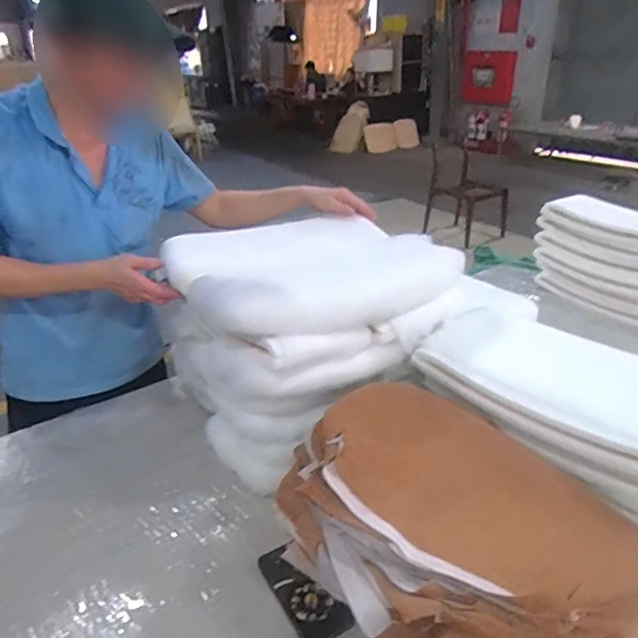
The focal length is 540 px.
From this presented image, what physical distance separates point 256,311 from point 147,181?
1.709 feet

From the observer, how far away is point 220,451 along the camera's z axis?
102.3 centimetres

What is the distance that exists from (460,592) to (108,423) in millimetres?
858

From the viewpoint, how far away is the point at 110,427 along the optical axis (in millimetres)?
1171

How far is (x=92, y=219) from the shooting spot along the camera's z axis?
108.7cm

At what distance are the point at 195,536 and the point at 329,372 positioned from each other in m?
0.34

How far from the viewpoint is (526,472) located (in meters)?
0.74

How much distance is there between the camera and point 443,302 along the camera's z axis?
955mm

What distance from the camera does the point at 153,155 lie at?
115.0 cm

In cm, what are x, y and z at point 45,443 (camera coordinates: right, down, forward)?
(-56.8, 25.8, 111.7)

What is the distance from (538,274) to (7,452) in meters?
1.57

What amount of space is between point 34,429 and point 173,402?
0.29 metres

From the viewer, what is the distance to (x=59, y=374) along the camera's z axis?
120.9 cm

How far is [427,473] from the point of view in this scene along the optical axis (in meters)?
0.74

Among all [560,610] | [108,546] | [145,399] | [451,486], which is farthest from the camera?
[145,399]

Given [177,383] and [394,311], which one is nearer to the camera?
[394,311]

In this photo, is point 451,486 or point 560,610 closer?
point 560,610

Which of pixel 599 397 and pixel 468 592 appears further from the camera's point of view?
pixel 599 397

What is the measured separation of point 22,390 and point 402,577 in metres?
0.95

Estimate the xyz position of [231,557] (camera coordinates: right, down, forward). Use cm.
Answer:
(-13.6, 37.2, 83.9)

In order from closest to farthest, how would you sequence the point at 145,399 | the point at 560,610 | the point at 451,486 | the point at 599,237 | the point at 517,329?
the point at 560,610
the point at 451,486
the point at 517,329
the point at 145,399
the point at 599,237

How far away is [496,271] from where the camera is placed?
1.91 m

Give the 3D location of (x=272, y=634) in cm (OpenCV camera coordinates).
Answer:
(-6.4, 43.5, 74.1)
